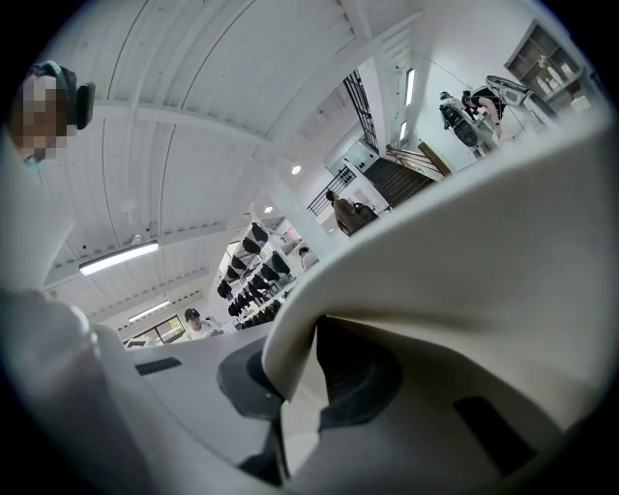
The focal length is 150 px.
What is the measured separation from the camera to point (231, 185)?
85.06 inches

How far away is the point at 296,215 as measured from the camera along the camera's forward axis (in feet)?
6.076

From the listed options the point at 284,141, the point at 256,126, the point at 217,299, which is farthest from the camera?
the point at 217,299

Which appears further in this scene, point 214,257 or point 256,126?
point 214,257

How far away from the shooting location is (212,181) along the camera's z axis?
1.827 m

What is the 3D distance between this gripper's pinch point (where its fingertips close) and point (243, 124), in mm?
2199

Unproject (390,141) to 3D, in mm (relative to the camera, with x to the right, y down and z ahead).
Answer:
(2758, -3747, 4207)

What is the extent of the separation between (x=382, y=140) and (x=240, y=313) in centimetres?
614.4

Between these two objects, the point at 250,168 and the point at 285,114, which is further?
the point at 250,168

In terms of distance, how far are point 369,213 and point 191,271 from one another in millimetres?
4546

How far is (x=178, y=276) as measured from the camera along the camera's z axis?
3.067 metres

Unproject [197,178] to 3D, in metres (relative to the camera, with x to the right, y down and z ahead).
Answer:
(-1.563, -0.944, 1.611)

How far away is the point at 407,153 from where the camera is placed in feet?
10.714

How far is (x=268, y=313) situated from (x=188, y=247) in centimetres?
230.7

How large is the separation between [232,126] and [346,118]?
281.41 inches

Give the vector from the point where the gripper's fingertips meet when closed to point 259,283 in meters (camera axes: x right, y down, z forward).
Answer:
(-0.647, 0.401, 1.645)

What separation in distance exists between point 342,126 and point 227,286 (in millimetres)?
8143

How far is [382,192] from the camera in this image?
9.706 ft

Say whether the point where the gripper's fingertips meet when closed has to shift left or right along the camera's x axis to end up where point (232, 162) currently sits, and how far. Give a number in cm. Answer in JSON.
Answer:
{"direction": "left", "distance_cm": 114.1}

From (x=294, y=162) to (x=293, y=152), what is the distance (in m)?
0.708

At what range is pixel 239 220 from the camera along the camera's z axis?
2.719m

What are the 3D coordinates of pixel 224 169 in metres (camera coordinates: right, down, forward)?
(-1.269, -1.131, 1.818)

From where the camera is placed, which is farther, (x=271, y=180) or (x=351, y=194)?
(x=351, y=194)

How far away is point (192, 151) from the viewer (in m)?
1.258

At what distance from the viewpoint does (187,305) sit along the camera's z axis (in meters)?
4.223

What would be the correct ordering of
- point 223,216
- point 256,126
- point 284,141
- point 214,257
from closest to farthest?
1. point 256,126
2. point 284,141
3. point 223,216
4. point 214,257

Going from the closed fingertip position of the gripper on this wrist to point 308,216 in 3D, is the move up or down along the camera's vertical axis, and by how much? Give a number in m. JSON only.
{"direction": "up", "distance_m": 0.454}
